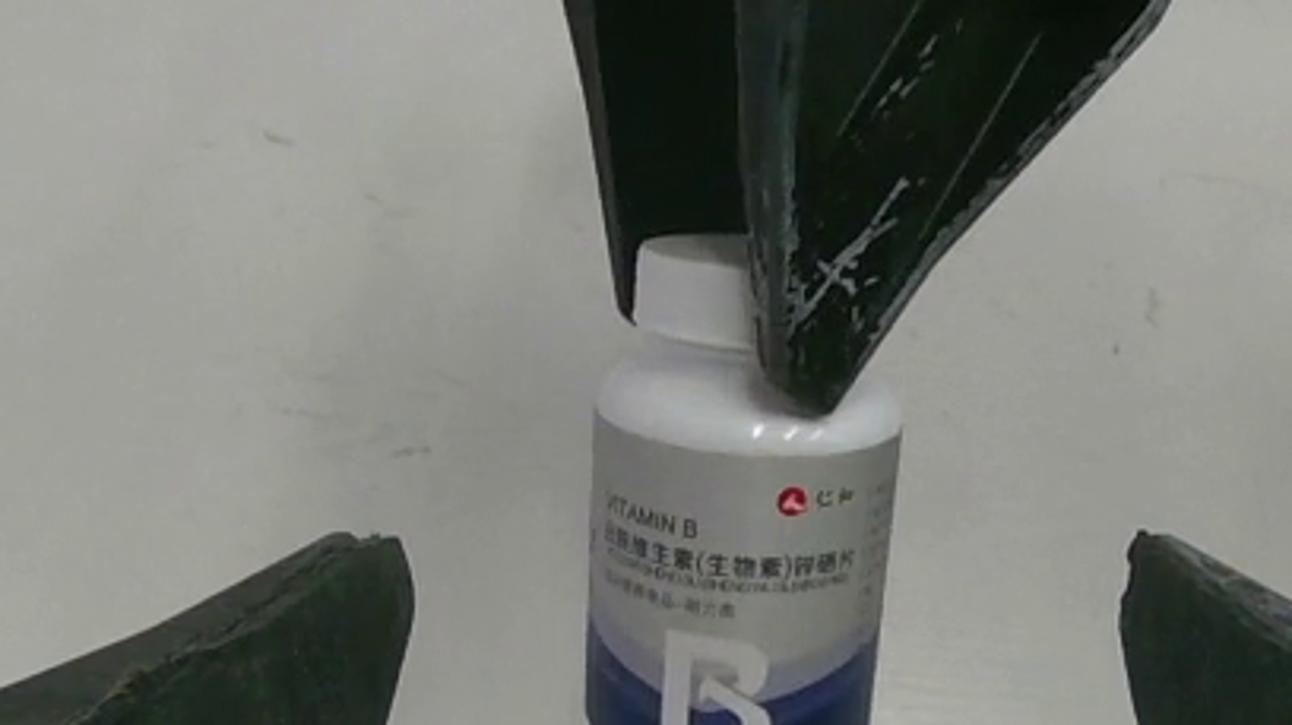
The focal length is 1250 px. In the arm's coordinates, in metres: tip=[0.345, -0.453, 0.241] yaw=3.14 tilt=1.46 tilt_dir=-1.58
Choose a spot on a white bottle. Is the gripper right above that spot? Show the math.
White bottle: at (742, 511)
Spot straight below the gripper: (751, 709)
Gap right in the picture ≈ -0.002 m
Gap up in the picture ≈ 0.021 m
Picture right, in the arm's axes = (cos(yaw), sin(yaw)) = (cos(3.14), sin(3.14)) = (-1.000, 0.002)
Picture up, in the arm's axes = (-sin(yaw), cos(yaw)) = (-0.002, -1.000)
Move = gap right × picture right + gap up × picture up = -0.002 × (-1.000, 0.002) + 0.021 × (-0.002, -1.000) = (0.002, -0.021) m
Goal = tip + move = (0.345, -0.453) + (0.002, -0.021) = (0.347, -0.474) m
Length of the move = √(0.002² + (-0.021)²) = 0.021 m
Lined up (within 0.02 m)? 0.021 ≥ 0.02, so no
